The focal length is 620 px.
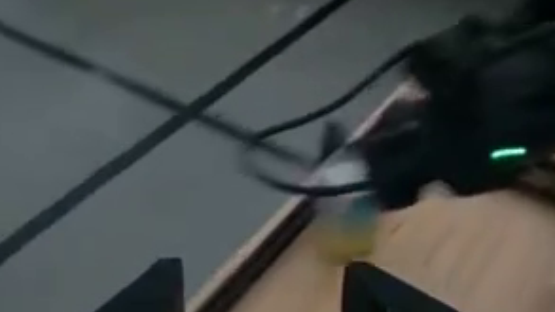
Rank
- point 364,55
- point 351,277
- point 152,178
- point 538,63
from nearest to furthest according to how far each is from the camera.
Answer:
point 351,277 → point 538,63 → point 152,178 → point 364,55

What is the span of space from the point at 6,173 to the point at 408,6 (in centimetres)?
197.7

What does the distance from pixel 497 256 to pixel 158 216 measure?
4.491 ft

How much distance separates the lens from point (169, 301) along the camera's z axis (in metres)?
0.086

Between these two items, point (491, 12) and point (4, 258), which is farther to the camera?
point (491, 12)

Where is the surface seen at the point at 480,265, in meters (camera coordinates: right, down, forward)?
(0.214, 0.118, 0.669)

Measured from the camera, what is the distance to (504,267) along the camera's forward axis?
0.668 meters

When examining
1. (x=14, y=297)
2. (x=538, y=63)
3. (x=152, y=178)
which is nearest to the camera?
(x=538, y=63)

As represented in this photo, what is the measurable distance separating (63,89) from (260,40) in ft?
2.898

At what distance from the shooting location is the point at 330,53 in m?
2.672

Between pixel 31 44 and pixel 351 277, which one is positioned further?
pixel 31 44

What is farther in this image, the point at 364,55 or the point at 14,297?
the point at 364,55

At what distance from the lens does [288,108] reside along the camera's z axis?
2.360 m

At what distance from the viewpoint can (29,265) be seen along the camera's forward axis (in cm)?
173.5

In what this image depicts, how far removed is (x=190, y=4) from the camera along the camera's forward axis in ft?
9.897

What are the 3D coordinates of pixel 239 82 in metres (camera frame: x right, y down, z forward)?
(-0.160, -0.296, 2.500)

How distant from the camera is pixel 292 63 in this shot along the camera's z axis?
261.4 cm

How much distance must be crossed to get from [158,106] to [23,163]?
0.554m

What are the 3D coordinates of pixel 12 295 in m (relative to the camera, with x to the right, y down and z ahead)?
(-0.749, 0.395, 1.647)

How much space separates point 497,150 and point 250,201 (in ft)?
5.374

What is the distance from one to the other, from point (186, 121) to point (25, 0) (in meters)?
1.365

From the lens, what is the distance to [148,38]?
2.770 meters

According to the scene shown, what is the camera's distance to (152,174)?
205.3cm
